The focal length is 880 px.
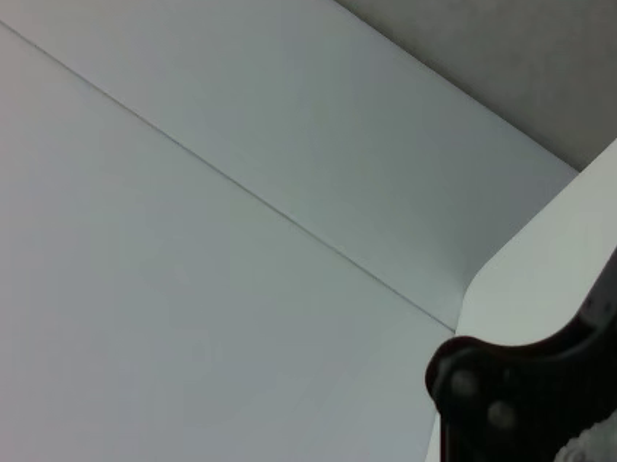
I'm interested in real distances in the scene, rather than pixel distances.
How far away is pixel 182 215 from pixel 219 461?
0.594ft

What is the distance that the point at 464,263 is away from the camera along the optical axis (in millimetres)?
763

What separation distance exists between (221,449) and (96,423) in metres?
0.08

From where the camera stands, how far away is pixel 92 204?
0.60 metres

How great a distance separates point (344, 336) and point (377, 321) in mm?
39

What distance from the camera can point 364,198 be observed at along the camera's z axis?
0.74 metres

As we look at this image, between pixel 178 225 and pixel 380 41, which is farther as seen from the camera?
pixel 380 41

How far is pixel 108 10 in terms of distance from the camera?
0.71m

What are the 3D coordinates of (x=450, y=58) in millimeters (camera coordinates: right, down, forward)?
(136, -166, 870)

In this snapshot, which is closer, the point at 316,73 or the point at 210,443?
the point at 210,443

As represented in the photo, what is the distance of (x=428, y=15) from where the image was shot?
847mm

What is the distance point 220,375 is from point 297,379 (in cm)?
5.8

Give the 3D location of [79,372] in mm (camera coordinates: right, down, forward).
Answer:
(-138, 86, 529)

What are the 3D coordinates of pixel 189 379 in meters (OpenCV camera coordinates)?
(-0.076, 0.096, 0.563)

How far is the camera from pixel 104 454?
1.674 feet

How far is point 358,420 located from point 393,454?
0.03m

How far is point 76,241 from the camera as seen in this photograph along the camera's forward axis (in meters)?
0.58

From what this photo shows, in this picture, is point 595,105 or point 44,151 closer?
point 44,151

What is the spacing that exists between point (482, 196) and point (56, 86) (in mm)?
394

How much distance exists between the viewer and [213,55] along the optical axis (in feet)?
2.43

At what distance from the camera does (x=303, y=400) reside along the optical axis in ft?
1.96
